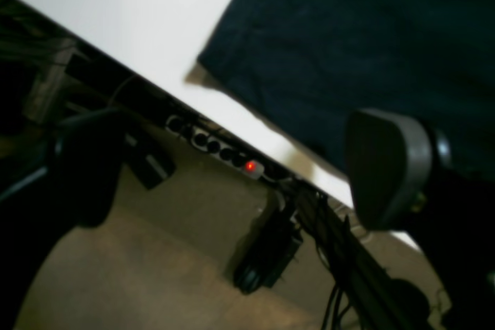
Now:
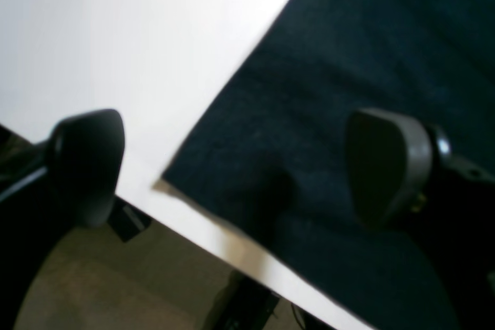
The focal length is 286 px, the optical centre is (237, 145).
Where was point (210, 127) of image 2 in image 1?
[251, 0]
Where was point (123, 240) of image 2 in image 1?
[147, 188]
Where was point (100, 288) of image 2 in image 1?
[128, 232]
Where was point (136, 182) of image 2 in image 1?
[166, 68]
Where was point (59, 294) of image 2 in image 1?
[91, 237]
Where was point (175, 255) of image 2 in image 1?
[198, 203]
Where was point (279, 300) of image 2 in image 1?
[299, 244]
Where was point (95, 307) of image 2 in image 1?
[125, 250]
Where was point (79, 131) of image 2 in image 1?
on the gripper
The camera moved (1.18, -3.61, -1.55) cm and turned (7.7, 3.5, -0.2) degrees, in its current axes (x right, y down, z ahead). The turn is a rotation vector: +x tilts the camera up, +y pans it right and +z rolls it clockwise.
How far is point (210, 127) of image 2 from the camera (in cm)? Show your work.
Match in image 1: (251, 0)
Lens distortion: small
Corrected for the turn = (251, 0) rotated by (-7.7, -3.5, 0.2) degrees = (234, 46)
Parallax in y = 46 - 127 = -81 px
Pixels from centre = 46 - 145 = -99 px
Depth = (focal length * move down - pixels from centre * move ahead) / parallax = (286 * (-3.61) - (-99) * (-1.55)) / (-81) = (-1032.46 - 153.45) / (-81) = -1185.91 / (-81) = 14.6 cm
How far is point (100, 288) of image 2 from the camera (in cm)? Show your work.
Match in image 1: (128, 232)
Lens distortion: small
Corrected for the turn = (128, 232) rotated by (-7.7, -3.5, 0.2) degrees = (101, 279)
Parallax in y = 279 - 288 = -9 px, too small to triangulate
Estimated depth ~ 87.3 cm
